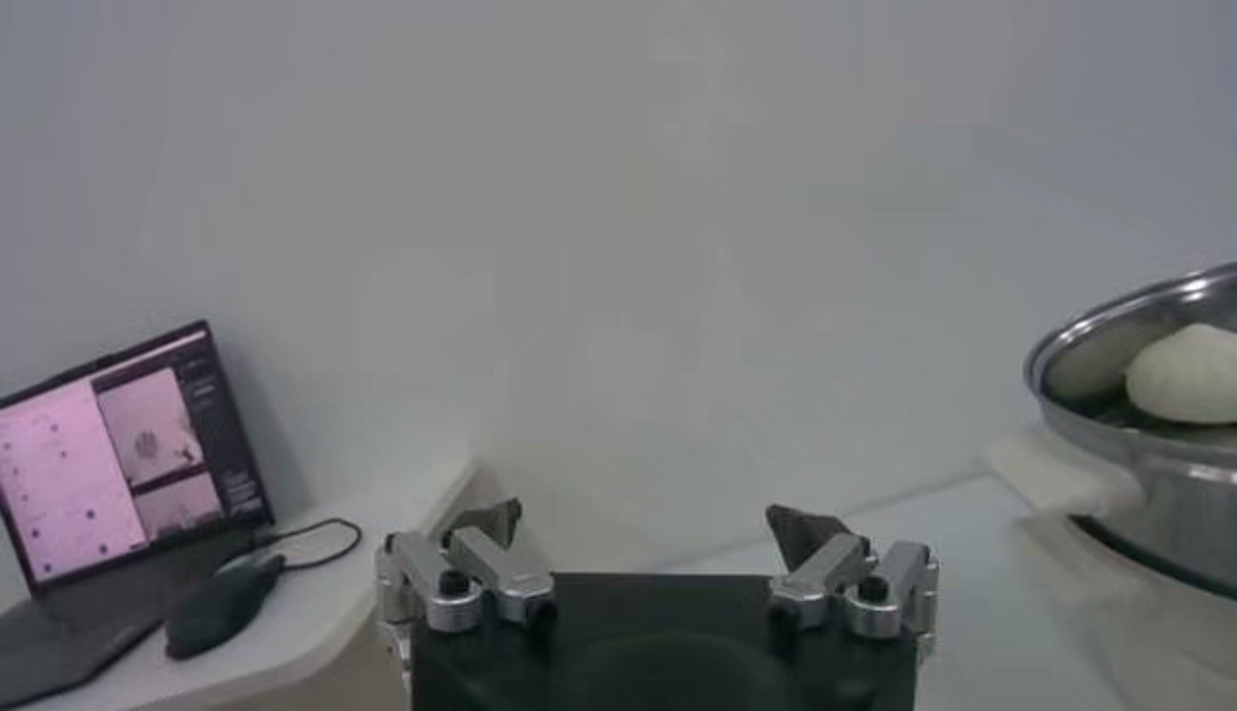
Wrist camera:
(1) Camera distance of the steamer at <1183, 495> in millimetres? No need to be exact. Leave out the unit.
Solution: 282
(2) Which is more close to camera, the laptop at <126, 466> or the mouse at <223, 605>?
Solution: mouse
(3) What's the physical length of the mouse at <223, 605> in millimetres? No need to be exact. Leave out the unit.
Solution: 119
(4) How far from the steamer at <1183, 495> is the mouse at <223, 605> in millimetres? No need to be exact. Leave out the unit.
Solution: 622
